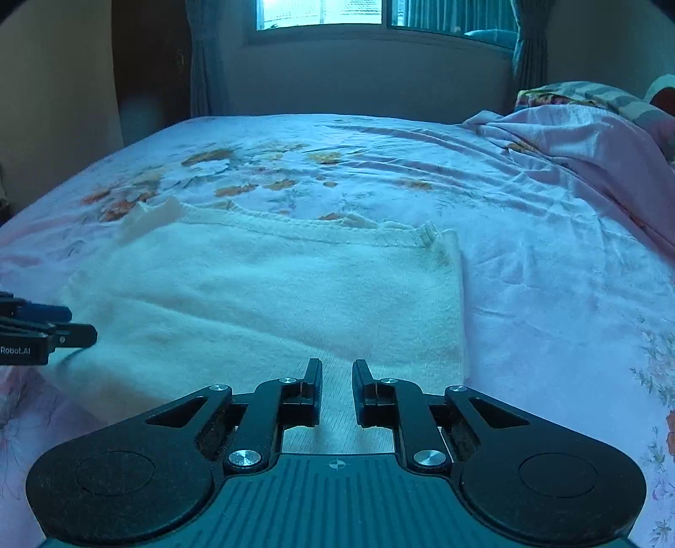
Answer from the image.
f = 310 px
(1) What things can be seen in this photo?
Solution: There is a bed with a floral sheet, a pale folded cloth, bunched-up bedding, a window with curtains, a black gripper, and part of another black device at the left edge.
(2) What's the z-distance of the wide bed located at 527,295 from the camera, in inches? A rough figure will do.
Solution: 10
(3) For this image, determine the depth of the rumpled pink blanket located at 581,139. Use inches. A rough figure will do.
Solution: 18
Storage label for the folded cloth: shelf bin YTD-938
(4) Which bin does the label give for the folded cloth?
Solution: The label gives shelf bin YTD-938.
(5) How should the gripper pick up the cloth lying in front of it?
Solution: Pinch an edge and lift gently.
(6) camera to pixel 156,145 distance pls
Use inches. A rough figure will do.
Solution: 31
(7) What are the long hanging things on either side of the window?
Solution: They are curtains.
